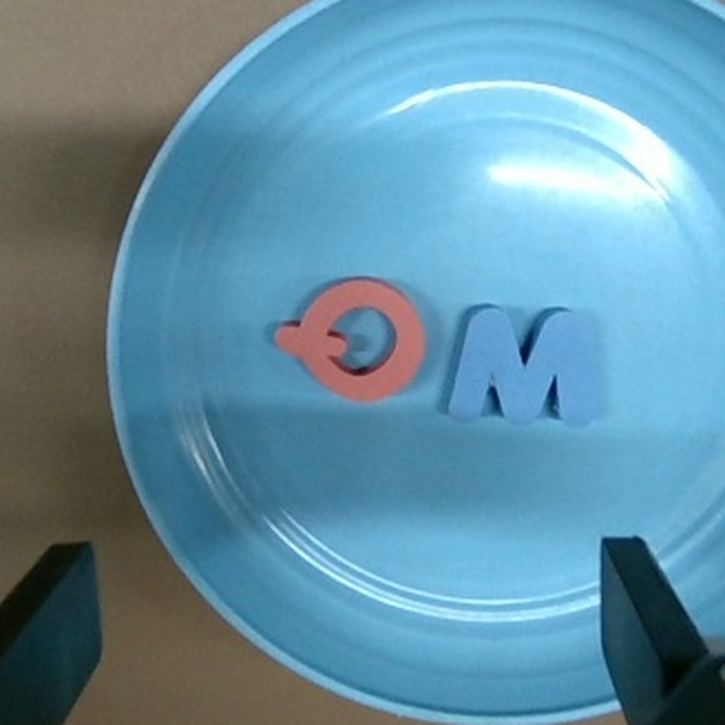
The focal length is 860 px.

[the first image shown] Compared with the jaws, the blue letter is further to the right in the image.
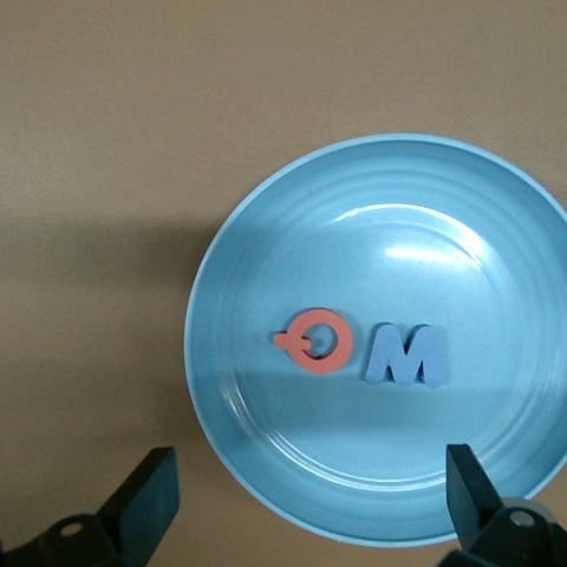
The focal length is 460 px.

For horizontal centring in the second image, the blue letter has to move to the left.
